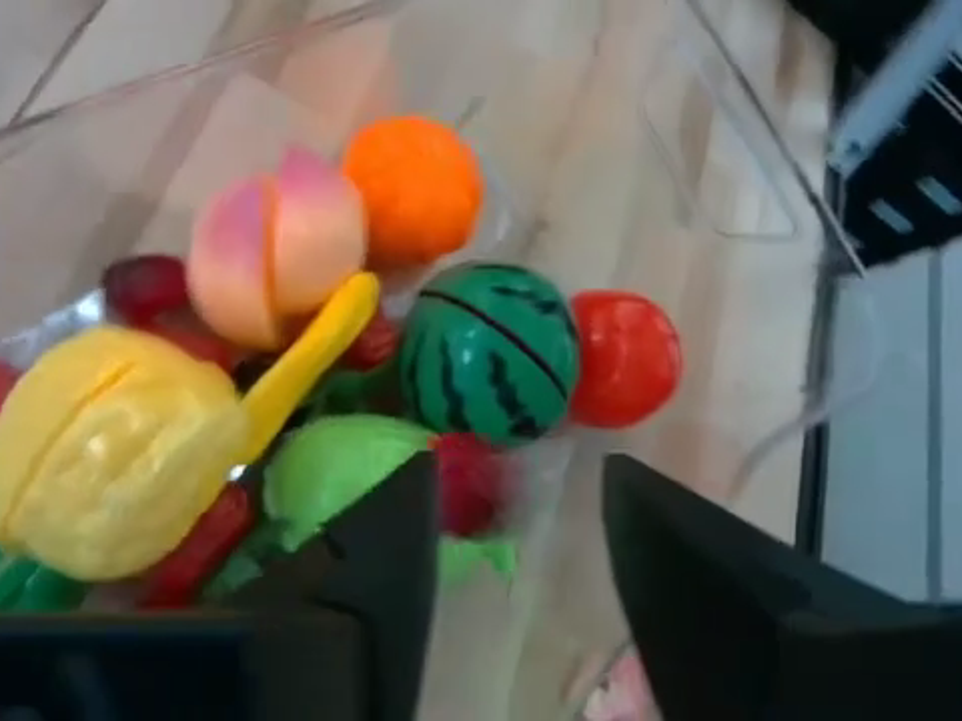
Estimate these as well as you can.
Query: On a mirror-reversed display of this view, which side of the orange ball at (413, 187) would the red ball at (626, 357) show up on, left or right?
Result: left
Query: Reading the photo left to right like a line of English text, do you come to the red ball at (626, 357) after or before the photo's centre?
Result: after
